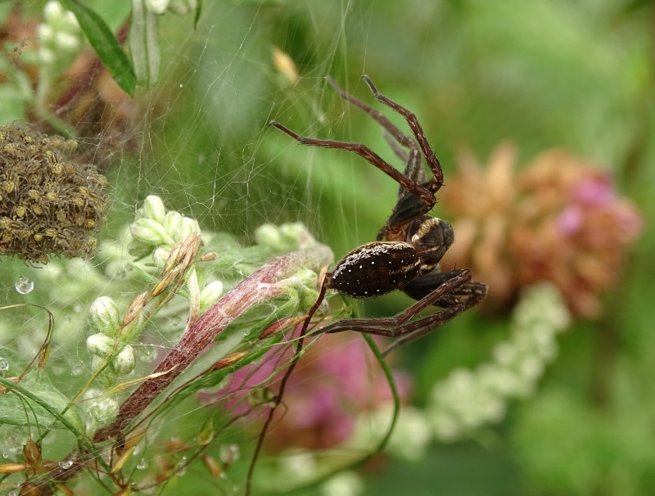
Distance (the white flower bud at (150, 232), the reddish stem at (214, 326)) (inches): 0.5
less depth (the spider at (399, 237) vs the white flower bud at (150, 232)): white flower bud
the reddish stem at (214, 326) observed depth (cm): 10.3
